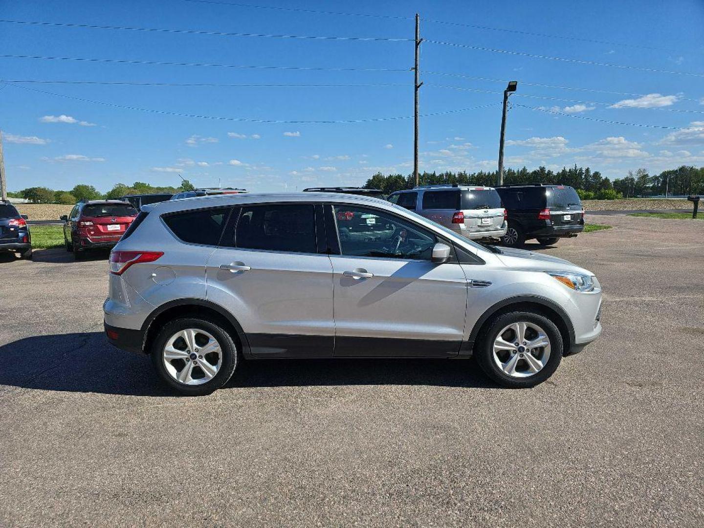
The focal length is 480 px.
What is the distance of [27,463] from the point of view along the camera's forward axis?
3.14 m

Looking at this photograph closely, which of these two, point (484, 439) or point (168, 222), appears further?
point (168, 222)

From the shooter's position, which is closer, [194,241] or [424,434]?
[424,434]

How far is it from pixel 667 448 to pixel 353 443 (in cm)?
212

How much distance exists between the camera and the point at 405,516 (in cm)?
260

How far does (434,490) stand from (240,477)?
3.91 ft

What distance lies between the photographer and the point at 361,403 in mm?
3982

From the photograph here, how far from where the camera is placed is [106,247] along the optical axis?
13047 mm

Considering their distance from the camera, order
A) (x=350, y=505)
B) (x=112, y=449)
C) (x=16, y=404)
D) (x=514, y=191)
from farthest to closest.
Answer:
(x=514, y=191) > (x=16, y=404) > (x=112, y=449) > (x=350, y=505)

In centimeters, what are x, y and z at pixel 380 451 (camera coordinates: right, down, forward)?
(20, 128, 324)

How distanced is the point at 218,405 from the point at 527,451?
245 cm

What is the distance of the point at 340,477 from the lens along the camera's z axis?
2951mm

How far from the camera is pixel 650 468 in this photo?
9.84 feet

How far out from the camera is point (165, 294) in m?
4.09

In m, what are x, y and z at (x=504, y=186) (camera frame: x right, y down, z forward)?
(5.19, -2.64, 16.20)

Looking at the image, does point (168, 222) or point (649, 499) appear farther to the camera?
point (168, 222)

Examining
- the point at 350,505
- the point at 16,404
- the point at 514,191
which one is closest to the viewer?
the point at 350,505

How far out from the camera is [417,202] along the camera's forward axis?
13.9 meters

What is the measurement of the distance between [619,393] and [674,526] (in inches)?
69.9

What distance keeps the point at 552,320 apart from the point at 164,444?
11.1 ft

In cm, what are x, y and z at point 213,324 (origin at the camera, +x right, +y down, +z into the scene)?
(-120, 53, 413)

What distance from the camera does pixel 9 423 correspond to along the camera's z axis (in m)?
3.71

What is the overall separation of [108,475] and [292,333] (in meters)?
1.70
